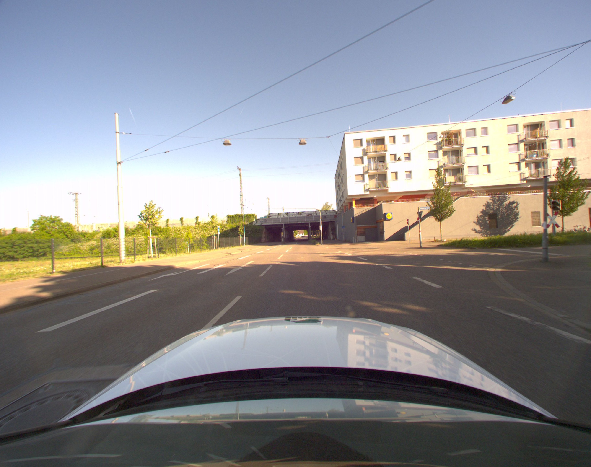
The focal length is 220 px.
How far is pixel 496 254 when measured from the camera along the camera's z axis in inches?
496

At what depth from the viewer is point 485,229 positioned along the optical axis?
30.0 metres

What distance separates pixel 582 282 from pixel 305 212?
203 ft

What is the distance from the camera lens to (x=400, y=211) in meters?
32.1

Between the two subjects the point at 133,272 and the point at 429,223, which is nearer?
the point at 133,272

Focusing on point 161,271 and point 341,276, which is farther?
point 161,271

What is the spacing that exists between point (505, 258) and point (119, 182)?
2333 cm

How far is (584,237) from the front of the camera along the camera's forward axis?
15715 millimetres

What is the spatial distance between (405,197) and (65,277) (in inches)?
1621

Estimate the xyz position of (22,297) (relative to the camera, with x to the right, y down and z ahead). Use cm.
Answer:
(-869, 201, 694)

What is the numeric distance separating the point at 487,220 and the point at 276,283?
3488 centimetres

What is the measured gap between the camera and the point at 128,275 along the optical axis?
10544mm

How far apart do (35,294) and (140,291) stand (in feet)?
11.3

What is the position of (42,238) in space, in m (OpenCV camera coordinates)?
(-65.91, 1.49, 56.76)

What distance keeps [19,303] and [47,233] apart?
286ft

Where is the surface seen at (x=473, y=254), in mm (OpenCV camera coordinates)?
(10139, 1304, 12890)

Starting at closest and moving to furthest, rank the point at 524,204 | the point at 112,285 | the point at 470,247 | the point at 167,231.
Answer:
the point at 112,285, the point at 470,247, the point at 524,204, the point at 167,231

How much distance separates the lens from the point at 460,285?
20.9ft

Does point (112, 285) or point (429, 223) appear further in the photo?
point (429, 223)

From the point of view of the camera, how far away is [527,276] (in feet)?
22.8

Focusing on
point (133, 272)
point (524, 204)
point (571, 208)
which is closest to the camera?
point (133, 272)

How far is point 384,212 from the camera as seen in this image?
32118mm

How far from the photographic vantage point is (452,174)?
3430 cm
